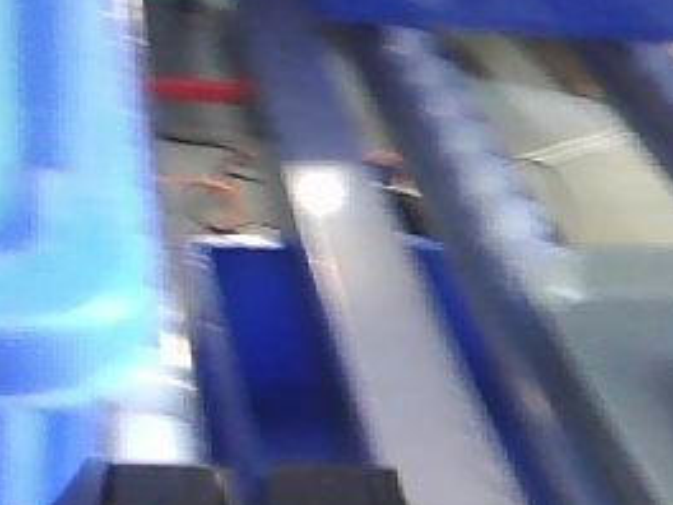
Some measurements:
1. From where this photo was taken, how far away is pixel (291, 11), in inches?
29.1 inches
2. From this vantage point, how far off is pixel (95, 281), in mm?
201 millimetres
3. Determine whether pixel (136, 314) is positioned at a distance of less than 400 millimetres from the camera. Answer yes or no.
yes
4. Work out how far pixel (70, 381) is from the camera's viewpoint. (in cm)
19.3 centimetres
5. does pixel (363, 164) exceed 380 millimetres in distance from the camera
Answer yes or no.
yes
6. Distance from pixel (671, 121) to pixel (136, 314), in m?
0.573 metres
